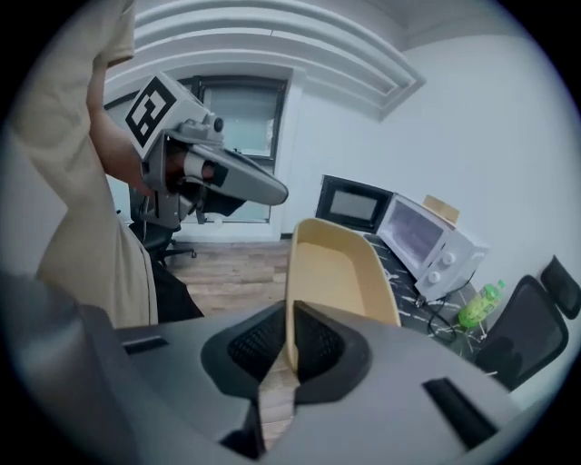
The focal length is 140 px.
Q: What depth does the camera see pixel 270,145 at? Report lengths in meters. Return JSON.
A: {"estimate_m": 1.337}
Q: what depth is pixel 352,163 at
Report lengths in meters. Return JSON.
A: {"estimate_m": 1.290}
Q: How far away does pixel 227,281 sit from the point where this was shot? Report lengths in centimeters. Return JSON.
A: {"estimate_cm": 107.8}
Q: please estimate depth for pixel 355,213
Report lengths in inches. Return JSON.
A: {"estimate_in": 24.9}
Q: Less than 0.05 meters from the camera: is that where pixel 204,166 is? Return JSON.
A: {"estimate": false}
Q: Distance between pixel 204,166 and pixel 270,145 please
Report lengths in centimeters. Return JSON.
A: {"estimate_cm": 152.3}
